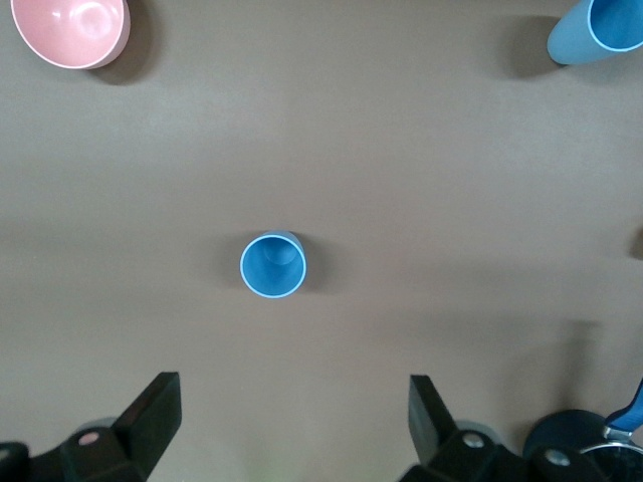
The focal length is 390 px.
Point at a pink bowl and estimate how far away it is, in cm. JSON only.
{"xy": [74, 34], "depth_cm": 50.9}
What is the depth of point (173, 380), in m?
0.145
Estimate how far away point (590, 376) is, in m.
0.598
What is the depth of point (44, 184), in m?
0.559
